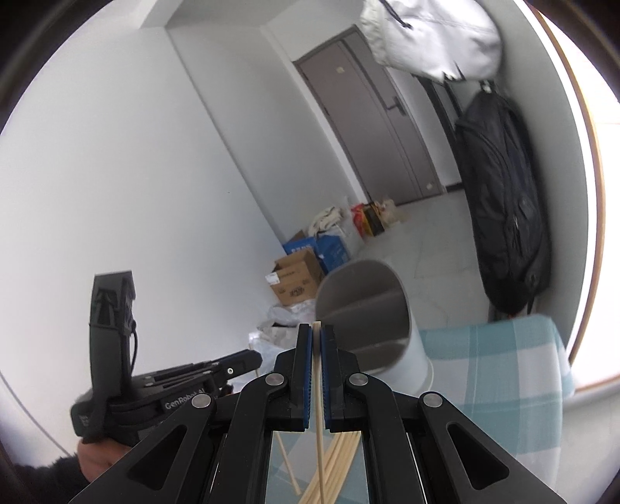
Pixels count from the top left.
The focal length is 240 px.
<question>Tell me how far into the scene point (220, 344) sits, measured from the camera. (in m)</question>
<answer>1.070 metres</answer>
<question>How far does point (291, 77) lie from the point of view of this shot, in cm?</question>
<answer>193.9 centimetres</answer>
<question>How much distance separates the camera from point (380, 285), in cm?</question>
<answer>27.4 centimetres</answer>
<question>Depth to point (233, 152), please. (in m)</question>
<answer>1.313 metres</answer>
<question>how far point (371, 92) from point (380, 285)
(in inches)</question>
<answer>94.5 inches</answer>
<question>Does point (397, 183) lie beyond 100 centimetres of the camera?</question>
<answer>yes</answer>
